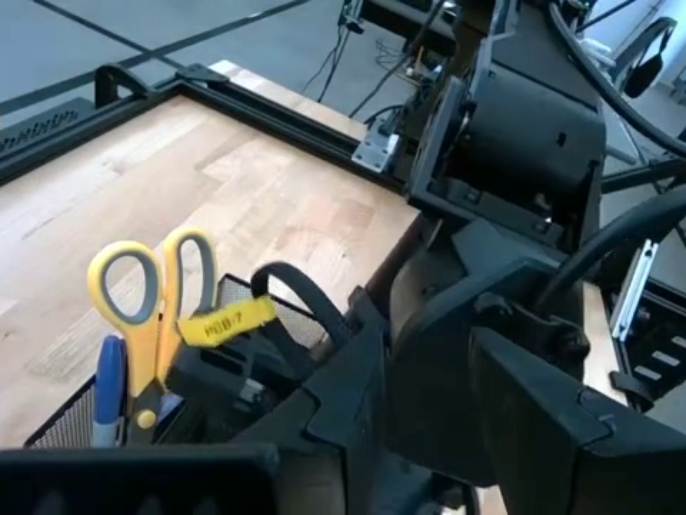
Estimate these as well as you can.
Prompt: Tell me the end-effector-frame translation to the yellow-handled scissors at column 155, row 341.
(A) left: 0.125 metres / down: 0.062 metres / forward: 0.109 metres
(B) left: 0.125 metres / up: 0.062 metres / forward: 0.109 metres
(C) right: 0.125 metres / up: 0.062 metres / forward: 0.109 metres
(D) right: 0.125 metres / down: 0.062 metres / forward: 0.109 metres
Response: A

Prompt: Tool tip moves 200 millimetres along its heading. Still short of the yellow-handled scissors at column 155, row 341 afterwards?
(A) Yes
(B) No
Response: B

